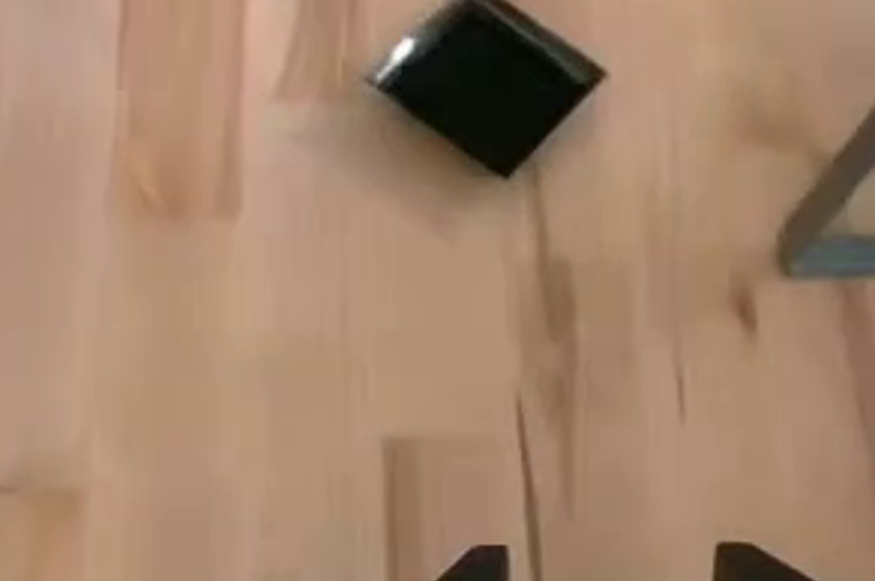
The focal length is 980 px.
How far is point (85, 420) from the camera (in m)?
0.294
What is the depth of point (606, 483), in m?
0.313
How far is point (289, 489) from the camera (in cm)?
29.7
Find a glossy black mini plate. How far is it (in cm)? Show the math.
Pixel: (480, 73)
Edges: (421, 25), (554, 128)
Size in the image = √((554 − 421)² + (128 − 25)²) = 168 px
Real size ≈ 6.1 cm
Distance from the camera = focal length × real size / size in the image = 980 × 6.1 / 168 = 35.6 cm
